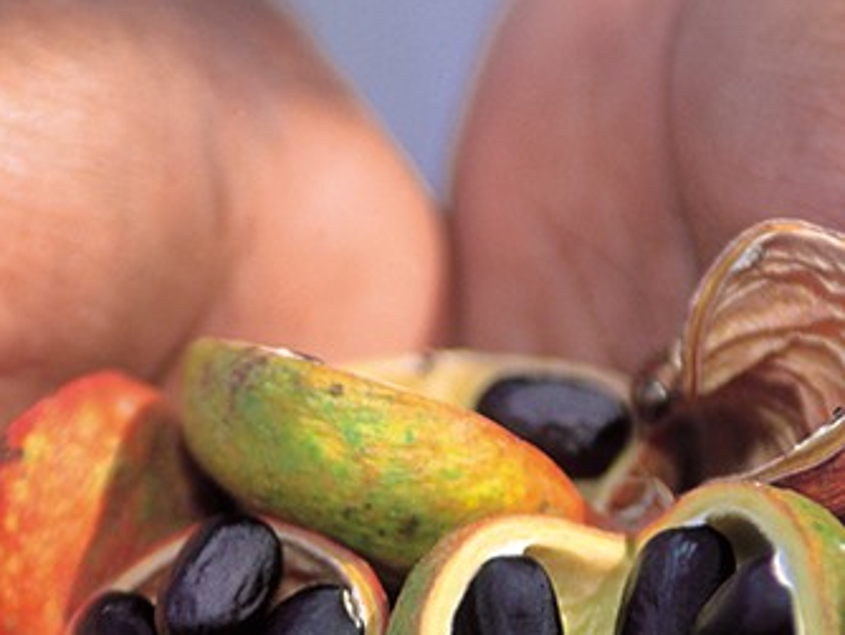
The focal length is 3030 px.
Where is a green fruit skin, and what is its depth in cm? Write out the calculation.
Pixel: (357, 451)
Endpoints: (180, 400), (585, 517)
Apparent span = sqrt((585 - 180)**2 + (517 - 400)**2) = 422 px
Real span ~ 4.2 cm
Distance from the camera = focal length * real span / apparent span = 3030 * 4.2 / 422 = 30.2 cm
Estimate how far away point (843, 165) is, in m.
0.344
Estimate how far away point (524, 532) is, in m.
0.295
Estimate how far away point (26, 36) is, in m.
0.378
